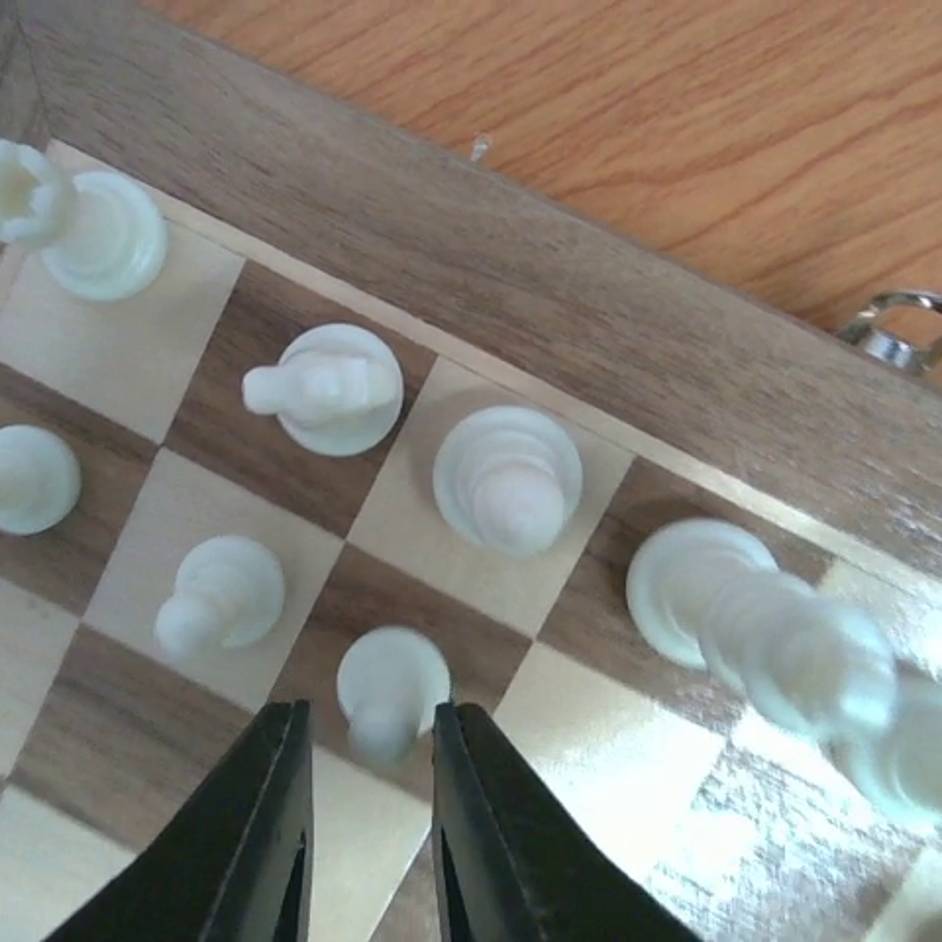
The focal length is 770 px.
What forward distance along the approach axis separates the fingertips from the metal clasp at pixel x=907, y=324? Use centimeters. 5 cm forward.
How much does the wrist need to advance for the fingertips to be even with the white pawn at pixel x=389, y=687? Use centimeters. 1 cm from the fingertips.
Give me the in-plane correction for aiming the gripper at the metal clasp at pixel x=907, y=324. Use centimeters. Go 9 cm right and 4 cm up.
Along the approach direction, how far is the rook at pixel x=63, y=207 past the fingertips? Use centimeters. The rook at pixel x=63, y=207: 2 cm.
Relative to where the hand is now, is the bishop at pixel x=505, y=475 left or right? It's right for the bishop at pixel x=505, y=475.
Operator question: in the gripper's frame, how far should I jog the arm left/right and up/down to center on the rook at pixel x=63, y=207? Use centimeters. Aligning the claw with the rook at pixel x=63, y=207 in the end effector's frame takes 4 cm left and 6 cm up.
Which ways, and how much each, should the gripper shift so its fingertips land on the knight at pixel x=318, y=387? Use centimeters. Looks like 1 cm left, 5 cm up and 0 cm forward.
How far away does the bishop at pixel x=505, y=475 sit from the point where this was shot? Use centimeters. The depth is 8 cm.
